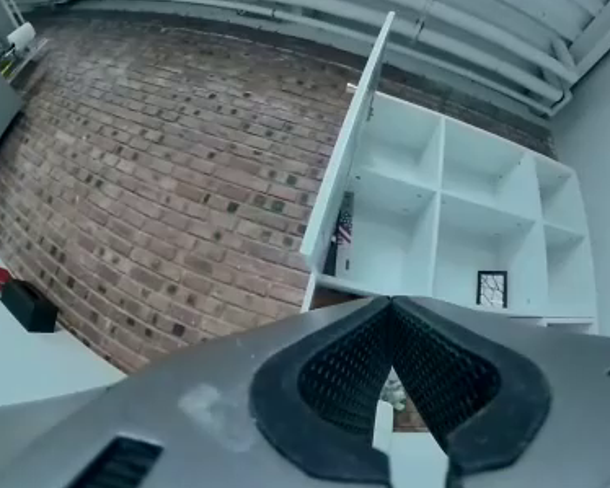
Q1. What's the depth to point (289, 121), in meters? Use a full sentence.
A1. Point (289, 121) is at a depth of 1.028 m.

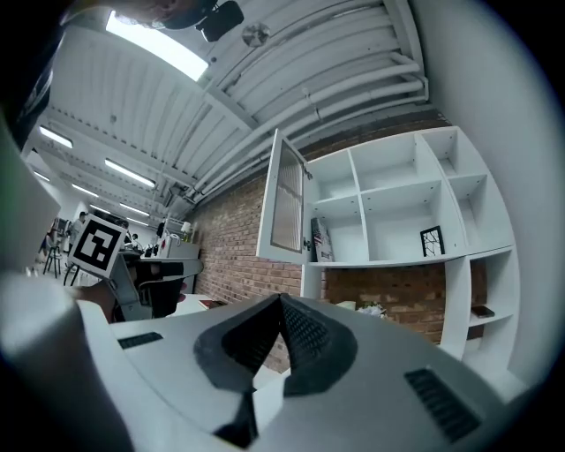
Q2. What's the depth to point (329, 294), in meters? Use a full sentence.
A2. Point (329, 294) is at a depth of 0.759 m.

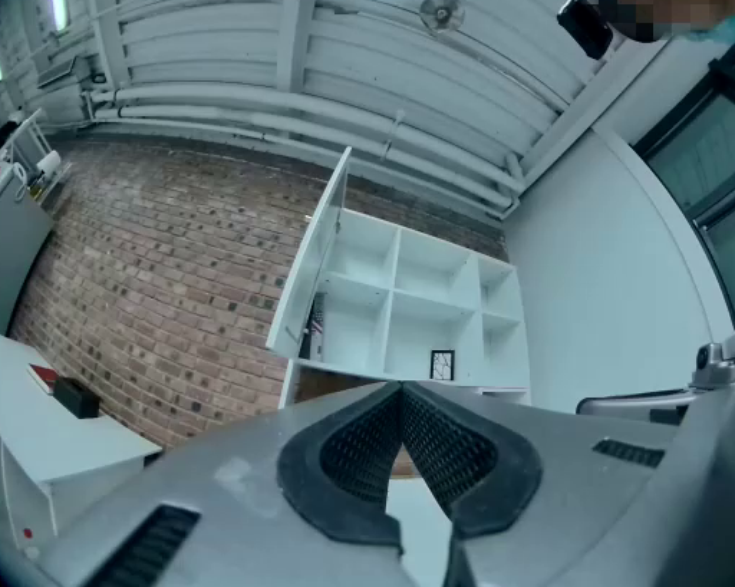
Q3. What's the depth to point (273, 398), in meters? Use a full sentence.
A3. Point (273, 398) is at a depth of 0.839 m.

